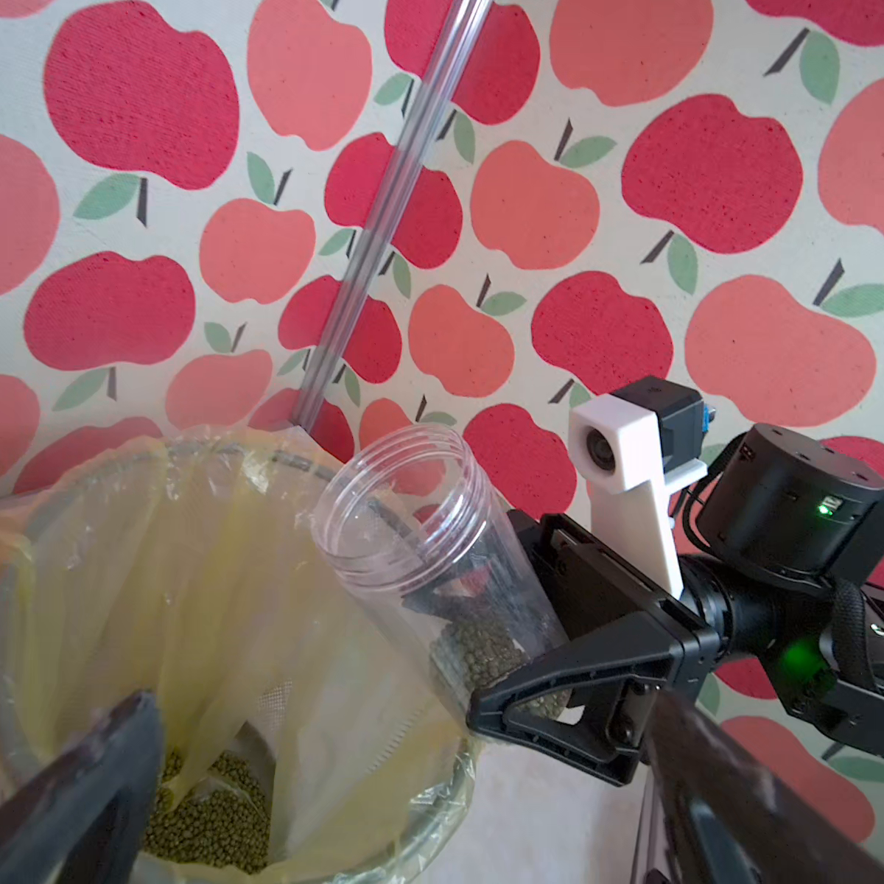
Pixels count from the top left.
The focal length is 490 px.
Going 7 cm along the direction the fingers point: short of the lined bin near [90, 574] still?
yes
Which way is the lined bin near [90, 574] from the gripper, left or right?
left
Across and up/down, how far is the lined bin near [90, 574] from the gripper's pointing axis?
left by 16.0 cm, then down by 8.5 cm
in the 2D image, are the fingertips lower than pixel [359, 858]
no
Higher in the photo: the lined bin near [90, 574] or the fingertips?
the lined bin near [90, 574]
